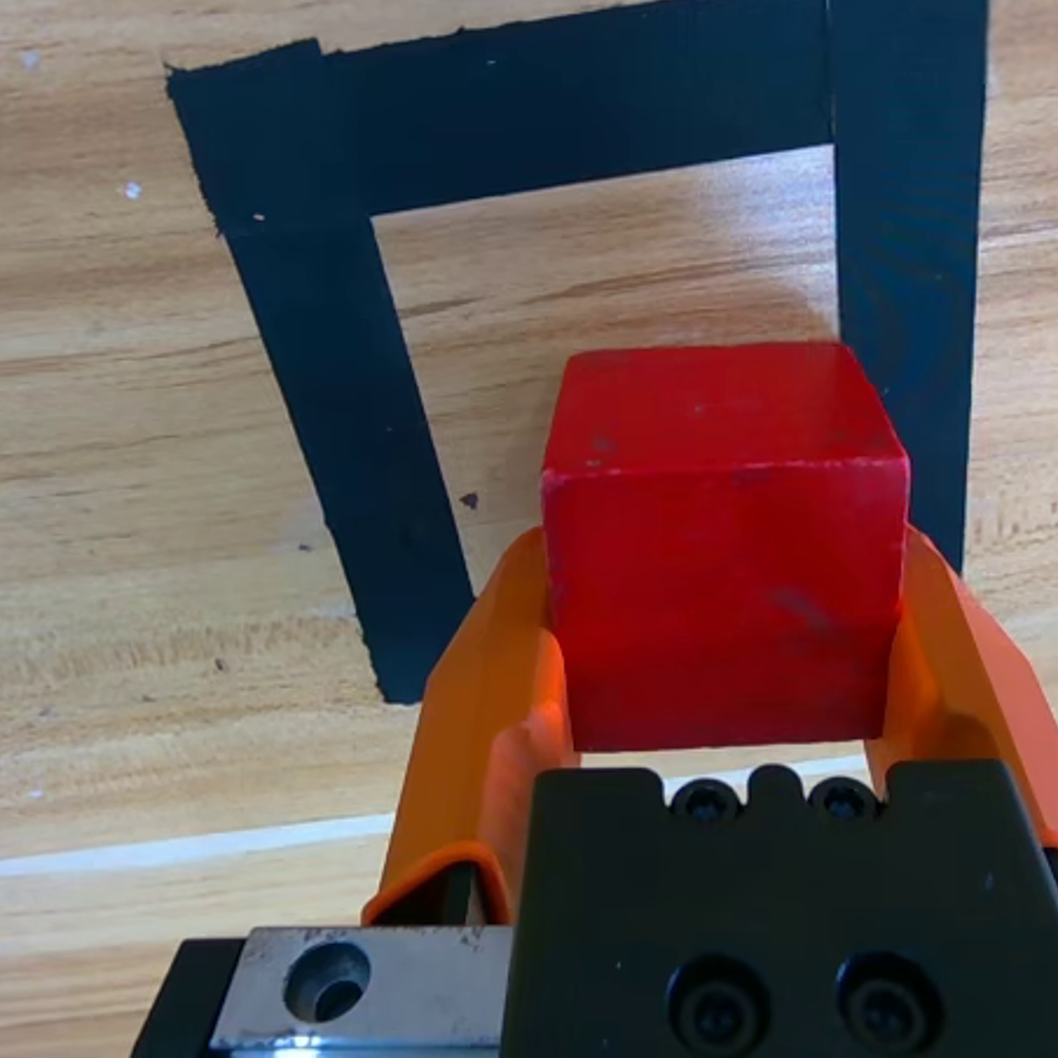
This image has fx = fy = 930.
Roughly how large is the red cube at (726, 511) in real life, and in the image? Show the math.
Actual size: about 5.3 cm
Endpoints: (720, 348), (735, 744)
Size in the image = sqrt((735 - 720)^2 + (744 - 348)^2) = 396 px
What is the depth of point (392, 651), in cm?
15.8
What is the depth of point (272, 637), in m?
0.155
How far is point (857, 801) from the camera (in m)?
0.080
